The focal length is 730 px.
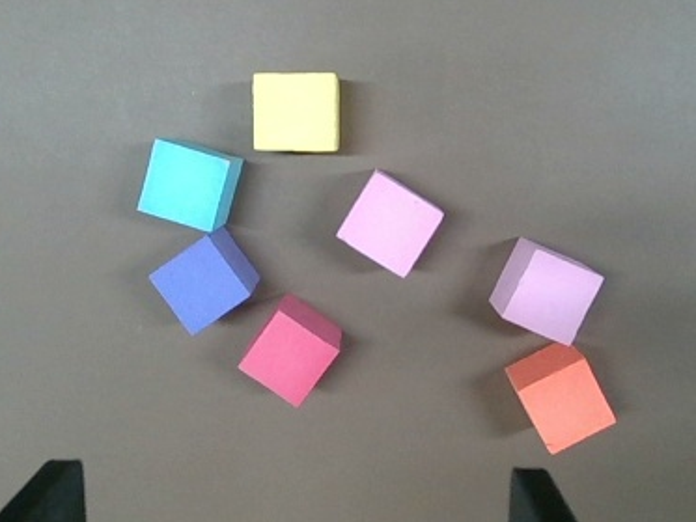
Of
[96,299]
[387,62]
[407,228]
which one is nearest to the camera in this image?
[407,228]

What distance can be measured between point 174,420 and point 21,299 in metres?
0.174

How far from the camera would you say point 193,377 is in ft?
2.140

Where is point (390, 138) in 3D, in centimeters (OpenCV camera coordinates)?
(3.6, -10.4, 61.2)

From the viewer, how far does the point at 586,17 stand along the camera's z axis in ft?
1.939

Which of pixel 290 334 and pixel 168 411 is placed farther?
pixel 168 411

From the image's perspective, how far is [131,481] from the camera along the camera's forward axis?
0.671m

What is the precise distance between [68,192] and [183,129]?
0.383 feet

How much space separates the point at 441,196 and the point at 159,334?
277mm

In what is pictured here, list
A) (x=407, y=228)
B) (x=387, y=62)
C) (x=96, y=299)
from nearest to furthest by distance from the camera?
(x=407, y=228) < (x=387, y=62) < (x=96, y=299)

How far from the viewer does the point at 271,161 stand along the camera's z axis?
0.617 meters

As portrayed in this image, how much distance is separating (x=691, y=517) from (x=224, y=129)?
54.5 cm

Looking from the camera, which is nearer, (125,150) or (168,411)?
(125,150)

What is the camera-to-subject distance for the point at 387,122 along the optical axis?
610 mm

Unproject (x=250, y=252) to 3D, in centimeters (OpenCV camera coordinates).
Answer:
(-8.5, -0.8, 63.1)

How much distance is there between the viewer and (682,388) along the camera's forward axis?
645mm

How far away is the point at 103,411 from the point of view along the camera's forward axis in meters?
0.659

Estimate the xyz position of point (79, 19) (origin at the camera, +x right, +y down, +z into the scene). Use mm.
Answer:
(-227, -204, 599)

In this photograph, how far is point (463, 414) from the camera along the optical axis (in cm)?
65.3

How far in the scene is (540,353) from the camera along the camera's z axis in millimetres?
631

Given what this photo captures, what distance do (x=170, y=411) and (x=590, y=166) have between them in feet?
1.403

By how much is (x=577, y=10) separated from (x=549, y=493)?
1.766 ft
